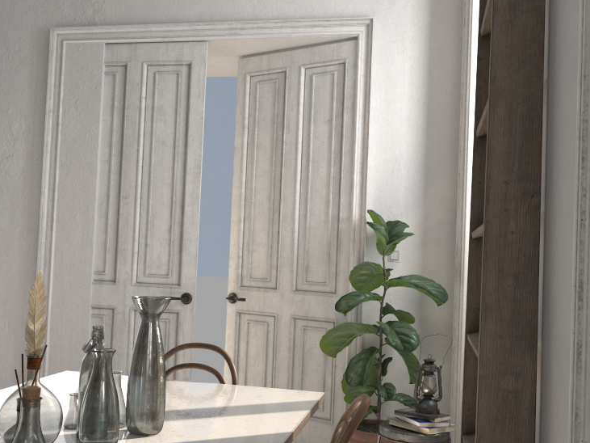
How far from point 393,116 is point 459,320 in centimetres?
142

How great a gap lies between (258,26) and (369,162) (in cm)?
123

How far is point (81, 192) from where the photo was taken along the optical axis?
204 inches

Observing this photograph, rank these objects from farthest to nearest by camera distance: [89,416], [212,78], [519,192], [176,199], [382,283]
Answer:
[212,78], [176,199], [382,283], [89,416], [519,192]

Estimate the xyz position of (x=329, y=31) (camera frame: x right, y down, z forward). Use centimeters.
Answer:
(23, -130, 491)

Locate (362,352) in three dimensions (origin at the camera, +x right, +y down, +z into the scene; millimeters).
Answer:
(405, 780, 4294)

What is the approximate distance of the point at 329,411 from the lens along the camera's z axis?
190 inches

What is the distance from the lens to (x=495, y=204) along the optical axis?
136 cm

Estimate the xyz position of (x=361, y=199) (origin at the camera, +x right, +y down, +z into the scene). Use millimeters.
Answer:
(445, -148, 4797)

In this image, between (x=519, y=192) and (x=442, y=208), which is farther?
(x=442, y=208)

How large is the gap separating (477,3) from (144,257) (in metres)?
2.78

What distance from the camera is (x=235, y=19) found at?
5.05 meters

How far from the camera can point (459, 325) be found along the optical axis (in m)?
4.30

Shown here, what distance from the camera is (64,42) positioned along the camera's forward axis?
5263mm

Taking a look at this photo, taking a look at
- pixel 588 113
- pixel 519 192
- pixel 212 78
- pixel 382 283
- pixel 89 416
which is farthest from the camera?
pixel 212 78

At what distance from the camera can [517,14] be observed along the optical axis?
139cm

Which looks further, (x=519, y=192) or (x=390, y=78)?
(x=390, y=78)

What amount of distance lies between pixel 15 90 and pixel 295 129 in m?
2.14

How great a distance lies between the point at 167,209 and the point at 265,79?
1215mm

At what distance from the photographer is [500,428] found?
4.34 ft

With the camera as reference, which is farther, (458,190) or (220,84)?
(220,84)

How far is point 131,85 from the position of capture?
518 cm

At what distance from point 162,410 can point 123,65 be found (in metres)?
3.74
